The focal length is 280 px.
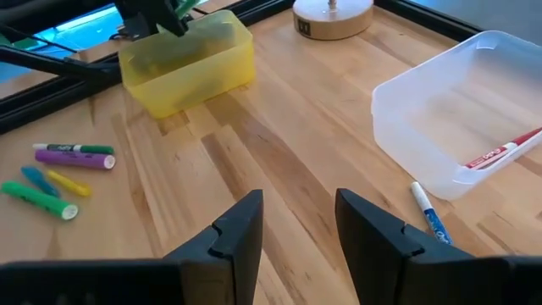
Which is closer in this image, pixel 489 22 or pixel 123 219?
pixel 123 219

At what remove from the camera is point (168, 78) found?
0.362m

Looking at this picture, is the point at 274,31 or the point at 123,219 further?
the point at 274,31

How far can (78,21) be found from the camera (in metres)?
0.675

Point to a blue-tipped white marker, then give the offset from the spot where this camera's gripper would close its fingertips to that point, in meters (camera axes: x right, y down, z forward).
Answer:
[428,213], offset (0.132, 0.039, 0.146)

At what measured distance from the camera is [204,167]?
338 millimetres

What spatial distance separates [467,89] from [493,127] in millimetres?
64

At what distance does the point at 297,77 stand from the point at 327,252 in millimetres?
267

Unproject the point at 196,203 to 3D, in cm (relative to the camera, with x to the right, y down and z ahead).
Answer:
(-9.1, 5.8, 30.7)

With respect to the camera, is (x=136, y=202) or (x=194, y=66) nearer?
(x=136, y=202)

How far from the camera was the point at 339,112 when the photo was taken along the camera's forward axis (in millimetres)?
362

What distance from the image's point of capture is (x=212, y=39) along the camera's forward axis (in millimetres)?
452

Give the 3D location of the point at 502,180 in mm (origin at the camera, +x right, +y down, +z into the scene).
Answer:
(226, 29, 270)

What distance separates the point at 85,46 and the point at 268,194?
575mm

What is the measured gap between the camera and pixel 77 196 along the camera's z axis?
339mm

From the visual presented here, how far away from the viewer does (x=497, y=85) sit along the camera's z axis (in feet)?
1.077

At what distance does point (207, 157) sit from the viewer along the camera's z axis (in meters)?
0.347

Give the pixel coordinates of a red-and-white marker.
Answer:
(504,147)
